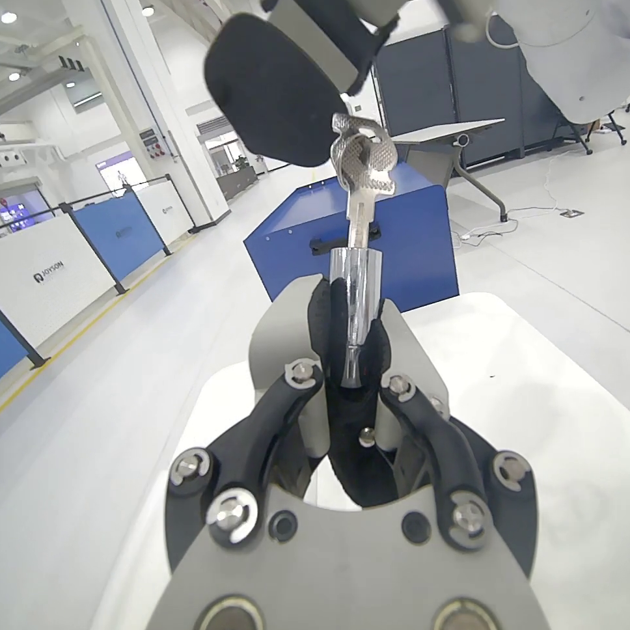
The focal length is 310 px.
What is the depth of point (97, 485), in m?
1.267
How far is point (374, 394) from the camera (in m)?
0.105
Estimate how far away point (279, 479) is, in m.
0.075
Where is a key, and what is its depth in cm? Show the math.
Position in the image: (363, 159)
Edges: (339, 180), (392, 180)
Apparent size = 392 - 339 = 53 px
Actual size: about 2.0 cm
Depth = focal length * actual size / apparent size = 310 * 2.0 / 53 = 11.7 cm
